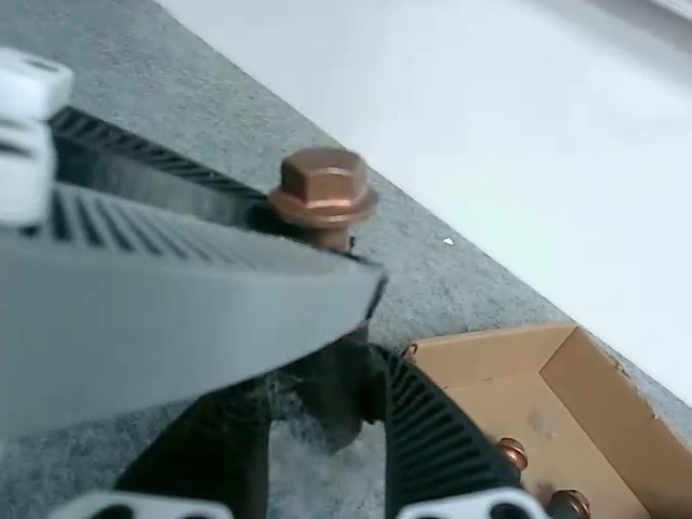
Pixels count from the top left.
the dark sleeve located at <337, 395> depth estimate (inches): 4.0
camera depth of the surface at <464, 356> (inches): 11.5
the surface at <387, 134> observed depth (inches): 20.1
